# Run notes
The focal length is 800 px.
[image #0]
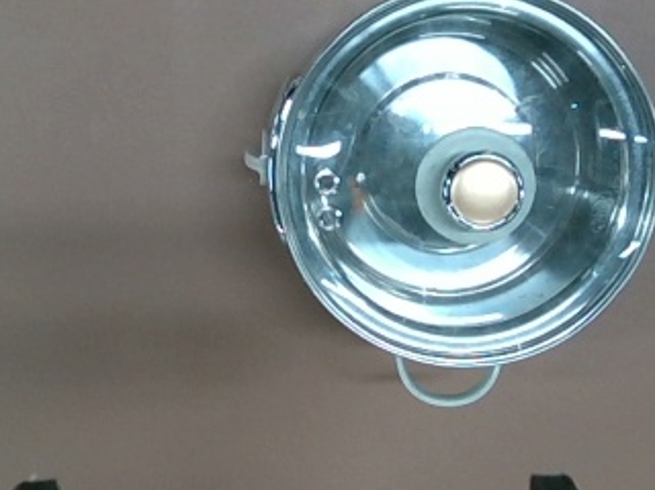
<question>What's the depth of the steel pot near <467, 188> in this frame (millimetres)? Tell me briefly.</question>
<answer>434 millimeters.</answer>
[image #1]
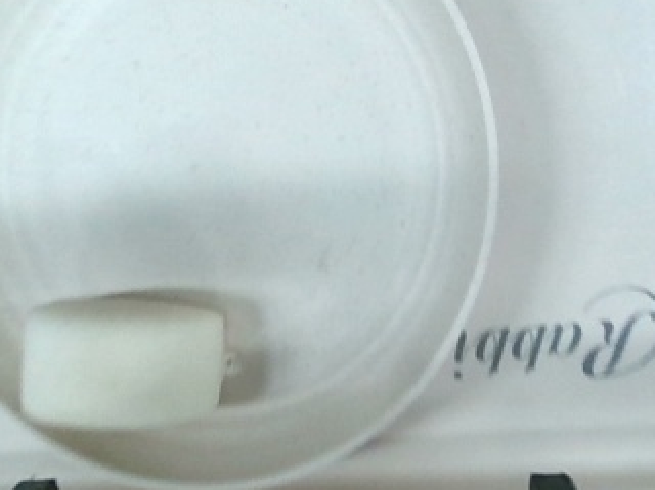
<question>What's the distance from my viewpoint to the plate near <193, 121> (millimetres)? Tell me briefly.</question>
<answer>Looks like 263 millimeters.</answer>
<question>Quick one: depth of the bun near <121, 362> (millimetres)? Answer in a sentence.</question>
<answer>It's 253 millimeters away.</answer>
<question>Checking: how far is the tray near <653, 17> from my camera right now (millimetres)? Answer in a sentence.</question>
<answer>The tray near <653, 17> sits about 225 millimeters away.</answer>
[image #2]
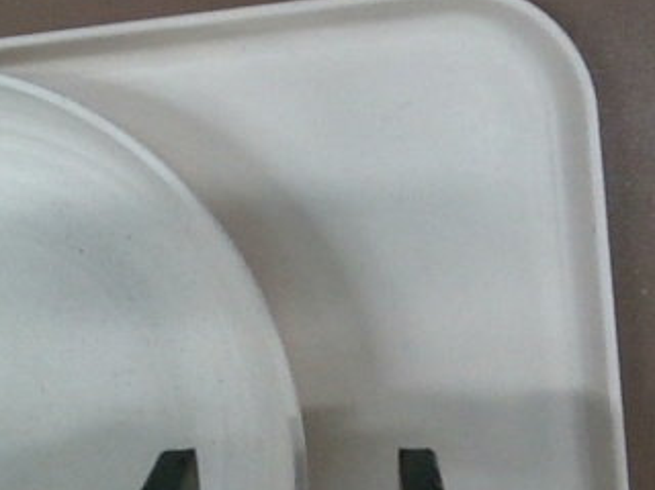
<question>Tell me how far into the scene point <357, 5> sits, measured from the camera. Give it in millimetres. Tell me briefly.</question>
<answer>About 194 millimeters from the camera.</answer>
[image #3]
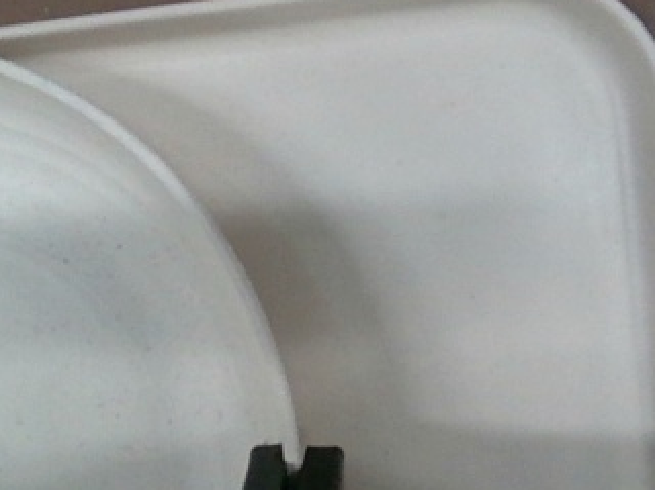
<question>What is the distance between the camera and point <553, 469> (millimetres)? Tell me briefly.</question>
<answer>Approximately 170 millimeters.</answer>
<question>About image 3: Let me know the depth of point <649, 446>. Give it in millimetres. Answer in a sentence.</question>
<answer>I'd say 167 millimeters.</answer>
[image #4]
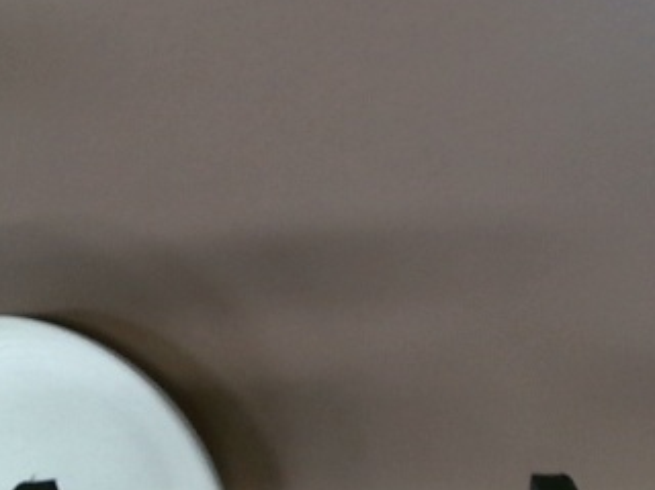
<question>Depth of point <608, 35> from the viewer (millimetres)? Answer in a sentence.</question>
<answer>It's about 272 millimeters away.</answer>
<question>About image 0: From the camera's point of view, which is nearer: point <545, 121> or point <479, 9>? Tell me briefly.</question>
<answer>Point <479, 9>.</answer>
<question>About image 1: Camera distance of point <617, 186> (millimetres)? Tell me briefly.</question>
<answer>Approximately 234 millimeters.</answer>
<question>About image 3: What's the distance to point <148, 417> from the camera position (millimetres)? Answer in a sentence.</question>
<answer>The depth is 185 millimeters.</answer>
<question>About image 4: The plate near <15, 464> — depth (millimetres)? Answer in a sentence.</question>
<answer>I'd estimate 370 millimeters.</answer>
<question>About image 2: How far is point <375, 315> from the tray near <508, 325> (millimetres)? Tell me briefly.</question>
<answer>Around 33 millimeters.</answer>
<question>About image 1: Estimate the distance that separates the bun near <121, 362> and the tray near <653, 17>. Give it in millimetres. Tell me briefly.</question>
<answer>Approximately 192 millimeters.</answer>
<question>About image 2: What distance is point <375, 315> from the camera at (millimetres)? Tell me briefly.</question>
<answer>Depth: 203 millimeters.</answer>
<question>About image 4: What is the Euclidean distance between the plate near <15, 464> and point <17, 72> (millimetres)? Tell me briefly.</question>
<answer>Around 178 millimeters, point to point.</answer>
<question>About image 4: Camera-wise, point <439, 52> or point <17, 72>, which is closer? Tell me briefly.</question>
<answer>Point <439, 52>, it seems.</answer>
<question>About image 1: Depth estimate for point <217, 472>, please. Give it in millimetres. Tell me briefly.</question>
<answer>268 millimeters, roughly.</answer>
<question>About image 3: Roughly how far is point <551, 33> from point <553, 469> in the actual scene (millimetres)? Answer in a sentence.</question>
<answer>It's about 93 millimeters.</answer>
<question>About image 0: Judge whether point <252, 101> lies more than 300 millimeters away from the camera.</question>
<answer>Yep</answer>
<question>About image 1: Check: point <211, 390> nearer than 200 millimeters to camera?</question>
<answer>Nope</answer>
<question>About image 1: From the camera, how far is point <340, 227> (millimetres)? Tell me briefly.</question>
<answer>Around 255 millimeters.</answer>
